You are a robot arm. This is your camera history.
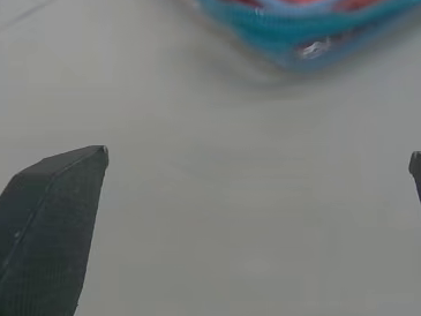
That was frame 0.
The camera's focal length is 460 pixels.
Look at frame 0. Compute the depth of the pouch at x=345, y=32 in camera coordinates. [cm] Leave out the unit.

22.4

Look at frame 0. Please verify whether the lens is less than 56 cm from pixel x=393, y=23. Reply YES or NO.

YES

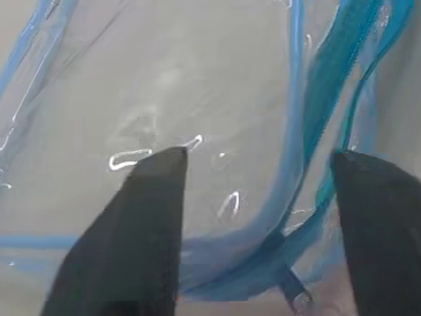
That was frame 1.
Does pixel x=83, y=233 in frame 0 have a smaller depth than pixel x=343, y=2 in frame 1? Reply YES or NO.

YES

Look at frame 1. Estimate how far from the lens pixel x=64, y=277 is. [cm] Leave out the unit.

6.9

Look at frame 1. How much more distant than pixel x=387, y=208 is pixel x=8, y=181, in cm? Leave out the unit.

11.9

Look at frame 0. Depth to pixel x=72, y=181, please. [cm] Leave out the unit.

8.2

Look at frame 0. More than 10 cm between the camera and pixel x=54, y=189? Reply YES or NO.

NO

